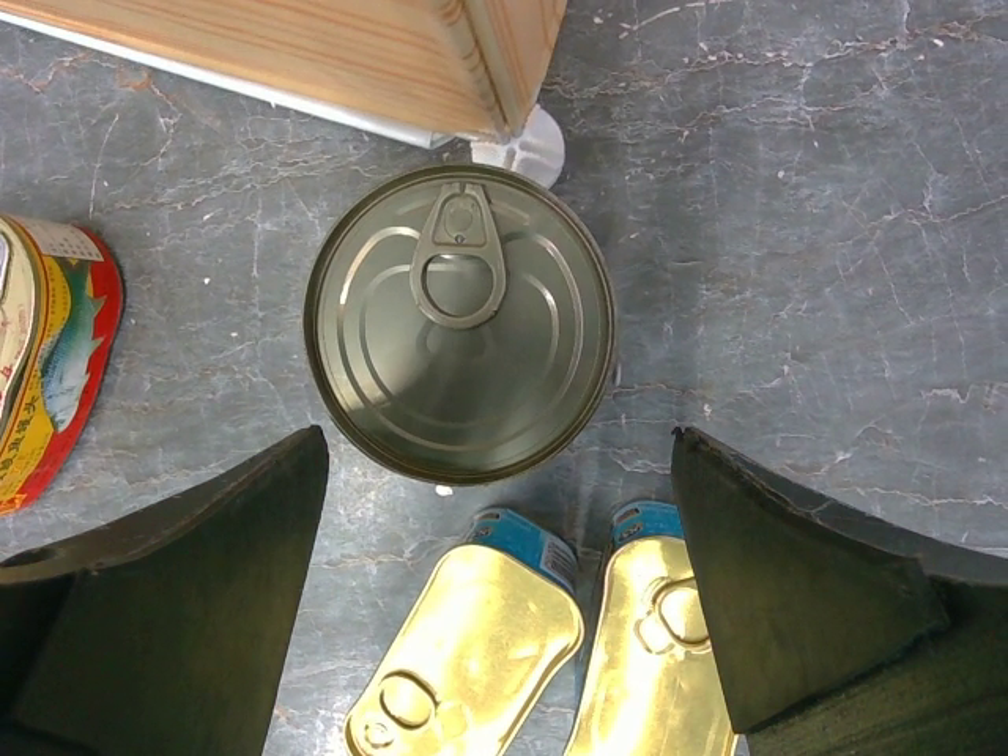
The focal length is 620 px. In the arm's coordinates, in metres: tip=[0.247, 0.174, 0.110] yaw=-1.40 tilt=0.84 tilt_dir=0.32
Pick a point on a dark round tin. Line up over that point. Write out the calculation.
Dark round tin: at (460, 314)
Spot straight below the gripper: (496, 449)
Offset right in the picture: about -0.008 m
Offset up in the picture: about 0.033 m
Picture right, in the arm's axes = (cos(yaw), sin(yaw)) = (cos(-1.40), sin(-1.40)) = (0.170, -0.985)
Picture up, in the arm's axes = (-sin(yaw), cos(yaw)) = (0.985, 0.170)
Move = offset right * picture right + offset up * picture up = -0.008 * (0.170, -0.985) + 0.033 * (0.985, 0.170) = (0.031, 0.013) m
Goal = tip + move = (0.247, 0.174) + (0.031, 0.013) = (0.278, 0.187) m
Length of the move = sqrt(0.031^2 + 0.013^2) = 0.034 m
Lined up already (within 0.02 m)? 0.034 >= 0.02, so no
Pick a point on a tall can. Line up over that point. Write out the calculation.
Tall can: at (60, 284)
Spot straight below the gripper: (496, 449)
Offset right in the picture: about -0.182 m
Offset up in the picture: about 0.049 m
Picture right, in the arm's axes = (cos(yaw), sin(yaw)) = (cos(-1.40), sin(-1.40)) = (0.170, -0.985)
Picture up, in the arm's axes = (-sin(yaw), cos(yaw)) = (0.985, 0.170)
Move = offset right * picture right + offset up * picture up = -0.182 * (0.170, -0.985) + 0.049 * (0.985, 0.170) = (0.017, 0.188) m
Goal = tip + move = (0.247, 0.174) + (0.017, 0.188) = (0.264, 0.362) m
Length of the move = sqrt(0.017^2 + 0.188^2) = 0.189 m
Lined up already (within 0.02 m)? 0.189 >= 0.02, so no
